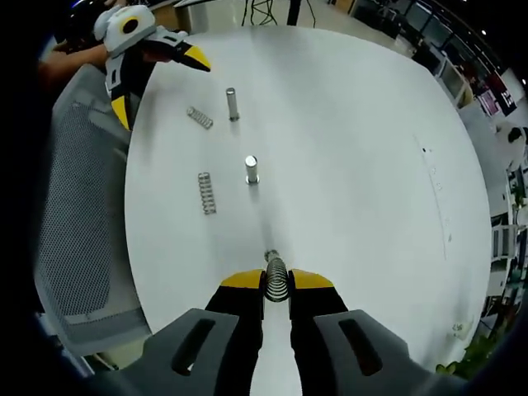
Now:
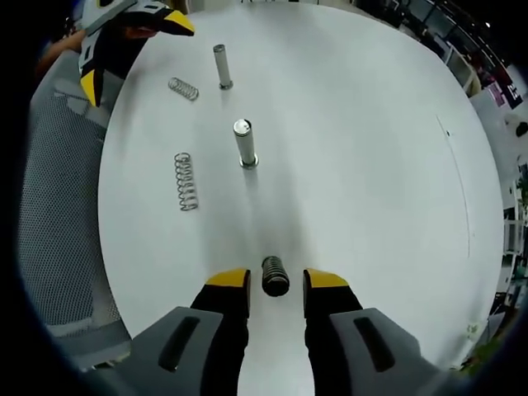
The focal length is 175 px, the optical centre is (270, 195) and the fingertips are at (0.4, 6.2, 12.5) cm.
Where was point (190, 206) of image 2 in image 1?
[210, 211]
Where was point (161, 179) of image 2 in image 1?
[181, 192]
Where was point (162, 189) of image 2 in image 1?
[182, 200]
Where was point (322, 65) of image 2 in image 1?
[313, 95]
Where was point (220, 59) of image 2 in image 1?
[231, 99]
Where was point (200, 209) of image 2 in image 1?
[216, 215]
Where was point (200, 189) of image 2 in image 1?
[217, 200]
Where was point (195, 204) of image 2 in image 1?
[213, 209]
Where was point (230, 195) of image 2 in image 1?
[238, 206]
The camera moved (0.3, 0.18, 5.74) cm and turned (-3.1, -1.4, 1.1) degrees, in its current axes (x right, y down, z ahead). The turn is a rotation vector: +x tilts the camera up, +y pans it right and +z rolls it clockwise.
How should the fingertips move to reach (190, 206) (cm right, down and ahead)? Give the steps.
In image 1: (210, 211)
Lens distortion: too large to triangulate
Depth by eye ≈ 14.6 cm
Right of the camera ≈ -7.2 cm
Down from the camera ≈ 0.9 cm
Offset = (right, down, depth) − fingertips = (-7.2, 0.9, 14.6) − (0.4, 6.2, 12.5) = (-7.6, -5.3, 2.1) cm
If I closed now, would that point be between the fingertips? no
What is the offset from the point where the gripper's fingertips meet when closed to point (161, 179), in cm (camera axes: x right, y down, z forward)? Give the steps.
In image 1: (181, 192)
Lens distortion: too large to triangulate
Depth by eye ≈ 15.0 cm
Right of the camera ≈ -10.9 cm
Down from the camera ≈ -1.6 cm
Offset = (right, down, depth) − fingertips = (-10.9, -1.6, 15.0) − (0.4, 6.2, 12.5) = (-11.3, -7.8, 2.5) cm
If I closed now, would that point be between the fingertips? no
